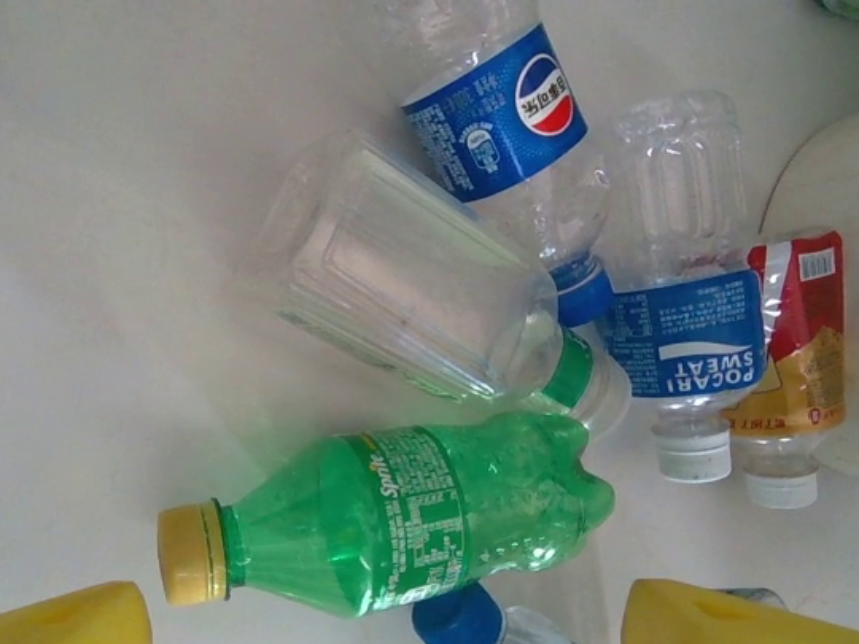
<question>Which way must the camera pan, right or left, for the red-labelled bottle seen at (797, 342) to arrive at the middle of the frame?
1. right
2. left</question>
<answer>1</answer>
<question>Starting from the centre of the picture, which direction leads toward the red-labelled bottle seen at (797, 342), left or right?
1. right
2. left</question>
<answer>1</answer>
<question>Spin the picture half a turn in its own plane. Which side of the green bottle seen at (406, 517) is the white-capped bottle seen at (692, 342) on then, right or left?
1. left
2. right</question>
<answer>1</answer>
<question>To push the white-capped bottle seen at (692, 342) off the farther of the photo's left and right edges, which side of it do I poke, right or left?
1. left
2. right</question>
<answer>2</answer>
